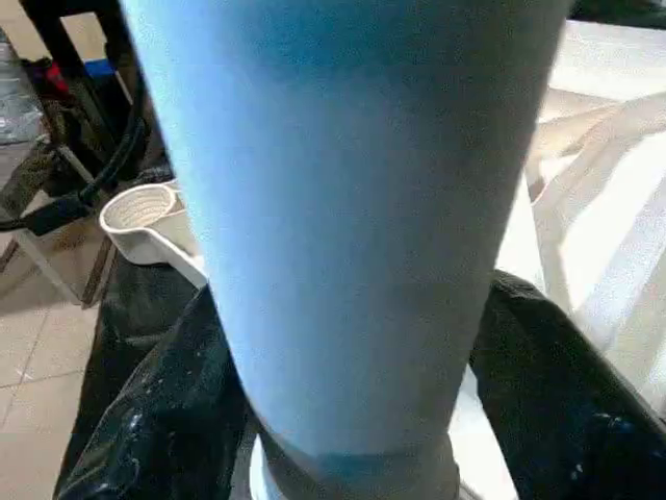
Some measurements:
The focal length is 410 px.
Prompt: How far off is the surface at (347, 378) from whoever took this picture in centimeters? Answer in JSON.
Response: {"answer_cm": 6.1}

Prompt: For this image, determine the depth of the surface at (184, 324). Give it in centimeters. Answer in JSON.
Response: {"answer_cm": 7.0}

Prompt: distance from the surface at (437, 227) to the surface at (347, 378) in centimeters? Answer in JSON.
Response: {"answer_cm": 2.7}

Prompt: Is the surface at (205, 326) or is the surface at (437, 227) the farther one from the camera? Answer in JSON.
Response: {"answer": "surface at (205, 326)"}

Prompt: how far apart the surface at (407, 400) and the surface at (184, 324)
Give it in centimeters. Answer in JSON.
Response: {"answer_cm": 4.0}

Prompt: What margin of depth does the surface at (407, 400) have over the surface at (400, 85) in centimeters? Answer in JSON.
Response: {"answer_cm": 3.0}

Prompt: Based on this photo, what's the distance between the surface at (400, 85) and the surface at (205, 326) in centimeters? Answer in JSON.
Response: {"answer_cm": 5.1}

